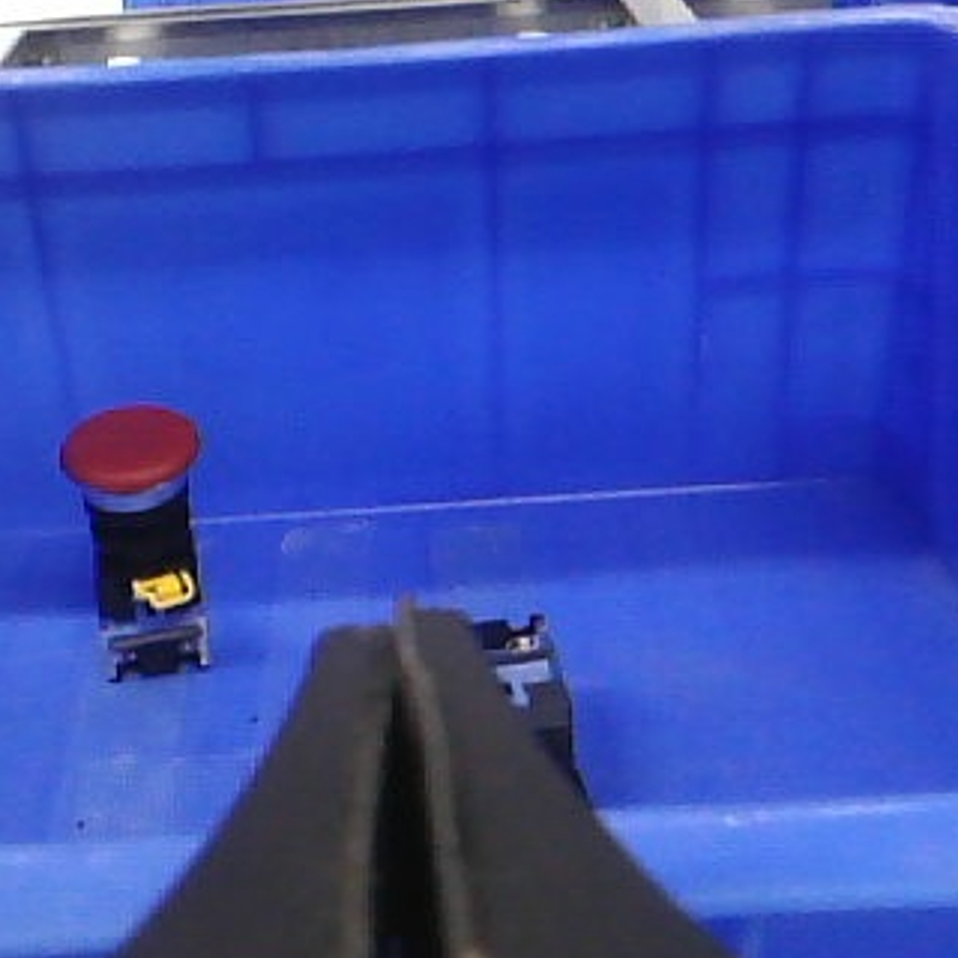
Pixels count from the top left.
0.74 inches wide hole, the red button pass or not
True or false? false
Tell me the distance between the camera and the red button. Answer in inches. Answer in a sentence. The red button is at a depth of 16.0 inches.
